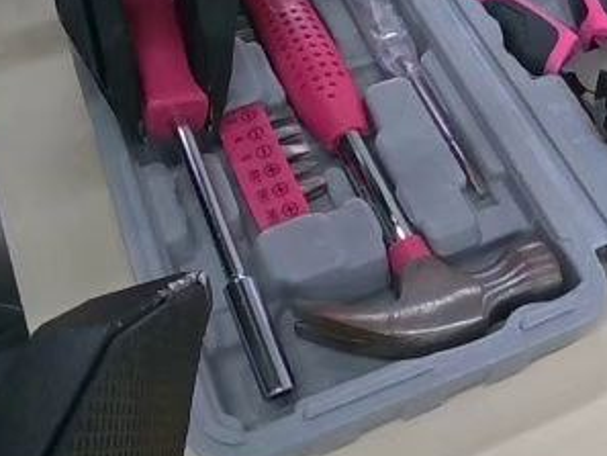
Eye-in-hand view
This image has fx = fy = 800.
Query: Pixel column 321, row 371 from pixel column 50, row 379, distance in millimetres? Roughly is fine.
Result: 153 millimeters
Query: Distance of pixel column 58, row 176 from the lens in millimetres? Roughly is fine.
Result: 276 millimeters
Query: Pixel column 166, row 170 closer than 500 millimeters to the lens? (Y/N)
Result: Y
Query: How far away does pixel column 182, row 242 sit from the point where this was shot in millimetres? Roughly is fine.
Result: 242 millimeters
Query: Looking from the camera, how much further away is pixel column 266, row 260 than pixel column 50, row 379 in millimetres? Roughly is fine.
Result: 160 millimeters
Query: Find the depth of pixel column 321, row 371. (Unit: millimetres) Roughly is fine.
Result: 222 millimeters
Query: For this image, determine the depth of pixel column 362, row 360. (Unit: millimetres) Roughly is fine.
Result: 221 millimeters
